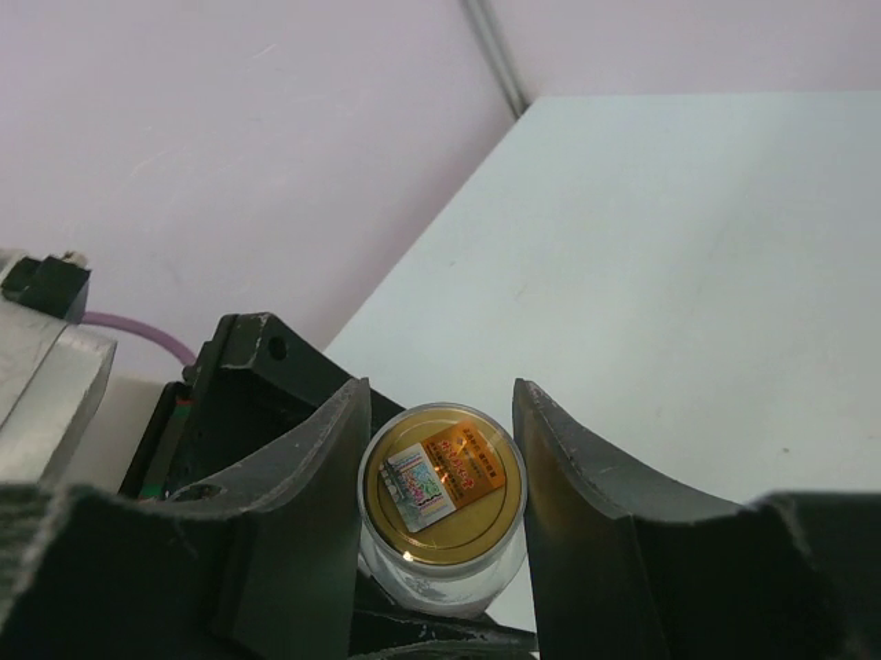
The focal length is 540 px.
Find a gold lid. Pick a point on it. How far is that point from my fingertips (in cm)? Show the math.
Where the fingertips would meet: at (442, 394), depth ≈ 14.9 cm
Gold lid: at (470, 532), depth ≈ 11.7 cm
Forward = object depth − fingertip depth = 11.7 − 14.9 = -3.2 cm
Right of the fingertips ≈ 0.6 cm
Down from the fingertips ≈ 2.6 cm
Distance = √(forward² + right² + down²) = √((-3.2)² + 0.6² + 2.6²) = 4.2 cm
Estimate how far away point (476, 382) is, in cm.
62.9
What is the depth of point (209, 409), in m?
0.155
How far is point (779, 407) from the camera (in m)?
0.451
